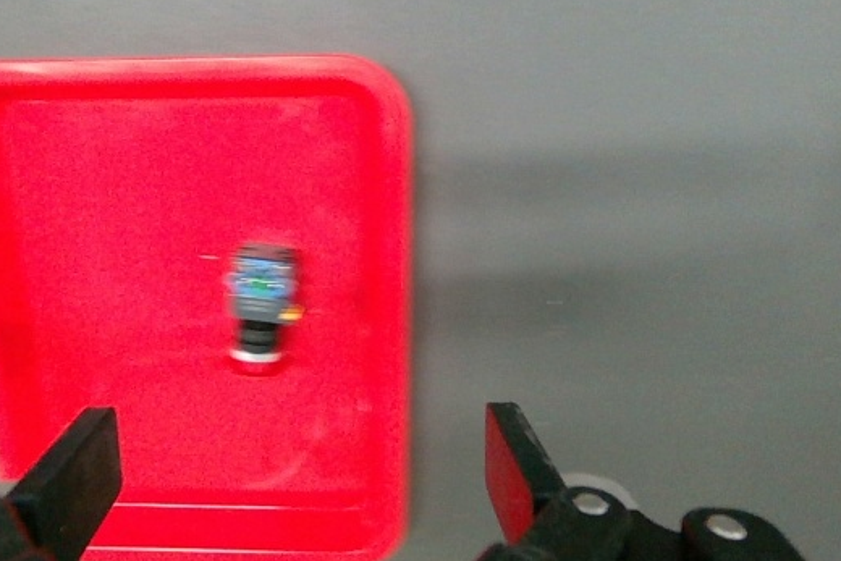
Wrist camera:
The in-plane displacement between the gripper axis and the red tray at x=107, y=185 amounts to 13 centimeters left and 6 centimeters up.
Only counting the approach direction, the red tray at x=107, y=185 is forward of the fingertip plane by 22 centimeters.
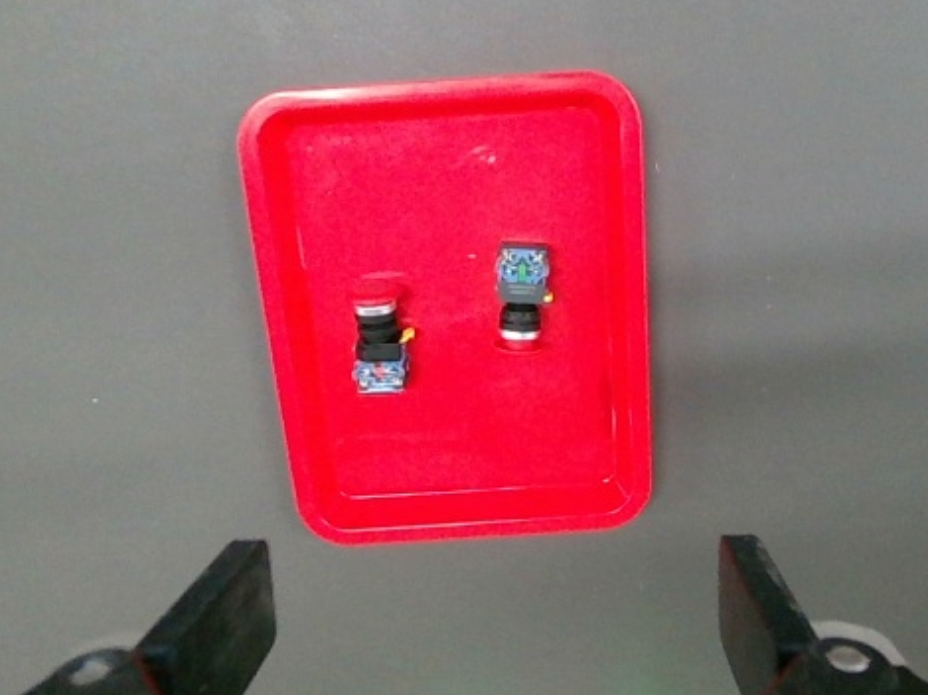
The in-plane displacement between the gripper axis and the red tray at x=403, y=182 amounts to 9 centimeters left and 11 centimeters up.
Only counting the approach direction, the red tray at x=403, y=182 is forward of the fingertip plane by 38 centimeters.
